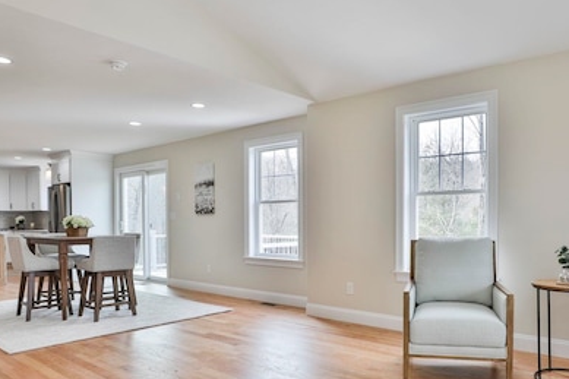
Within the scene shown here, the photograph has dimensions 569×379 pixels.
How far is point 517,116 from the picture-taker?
3.42 metres

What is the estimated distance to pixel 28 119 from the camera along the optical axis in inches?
233

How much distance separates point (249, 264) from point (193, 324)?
5.35ft

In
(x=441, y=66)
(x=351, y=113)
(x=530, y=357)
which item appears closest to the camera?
(x=530, y=357)

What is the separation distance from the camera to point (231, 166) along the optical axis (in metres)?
6.39

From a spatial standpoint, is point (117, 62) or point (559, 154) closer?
point (559, 154)

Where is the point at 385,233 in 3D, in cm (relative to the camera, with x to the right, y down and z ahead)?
(96, 42, 421)

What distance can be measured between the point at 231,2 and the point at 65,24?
3.87 feet

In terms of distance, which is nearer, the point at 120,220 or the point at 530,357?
the point at 530,357

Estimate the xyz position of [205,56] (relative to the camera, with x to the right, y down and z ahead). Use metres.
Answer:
(-0.60, -1.05, 3.92)

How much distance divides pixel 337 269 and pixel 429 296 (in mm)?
1520

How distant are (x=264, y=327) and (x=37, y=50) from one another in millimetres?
2842

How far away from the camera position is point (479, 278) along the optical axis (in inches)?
121

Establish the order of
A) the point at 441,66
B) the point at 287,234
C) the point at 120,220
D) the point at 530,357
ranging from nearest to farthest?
the point at 530,357
the point at 441,66
the point at 287,234
the point at 120,220

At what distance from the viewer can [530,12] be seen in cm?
298

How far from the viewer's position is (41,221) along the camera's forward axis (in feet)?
36.7

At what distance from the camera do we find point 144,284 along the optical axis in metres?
7.44

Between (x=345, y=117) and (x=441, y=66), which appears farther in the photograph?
(x=345, y=117)

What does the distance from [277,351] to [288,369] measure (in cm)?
44

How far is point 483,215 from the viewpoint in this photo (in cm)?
364

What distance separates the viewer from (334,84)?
4.42 metres

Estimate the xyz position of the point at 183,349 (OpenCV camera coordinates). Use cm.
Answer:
(-79, 127, 365)

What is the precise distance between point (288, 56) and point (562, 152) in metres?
2.40
